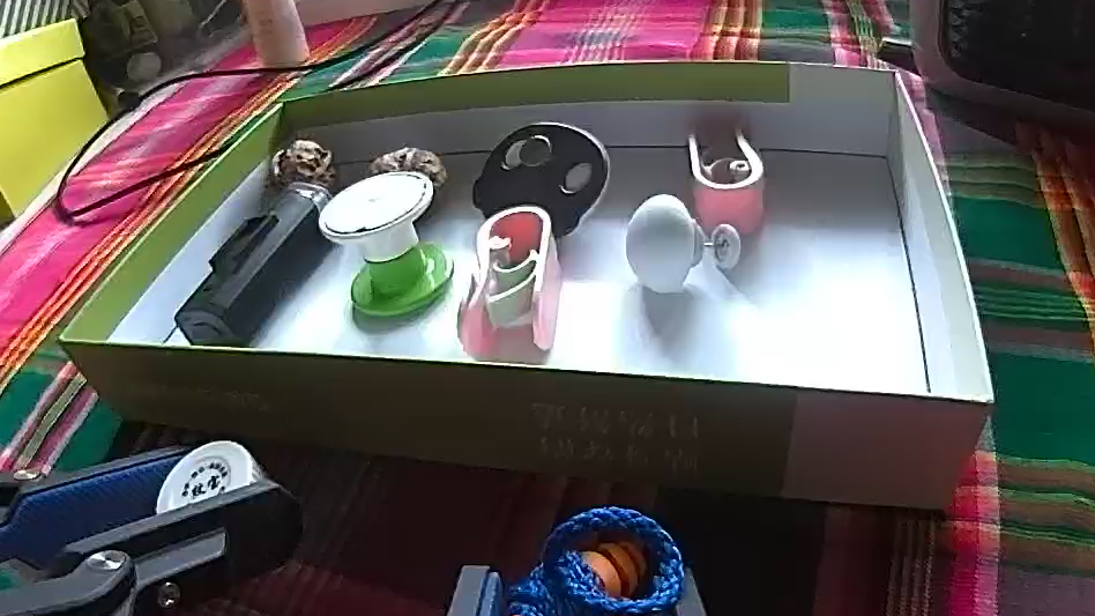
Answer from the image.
(1) What's the minimum gripper opening that fits around the white ball at (660, 237)? Reply in plain English.
Solution: It's about 2.1 cm across.
(2) Which is farther from the spot the photo was taken from, the white ball at (660, 237) or the yellow box at (10, 143)? Reply in plain English.
Solution: It's the yellow box.
(3) Checking: how far is the yellow box at (10, 143) from the white ball at (660, 237)? Reply in plain English.
Solution: Close to 46.5 cm.
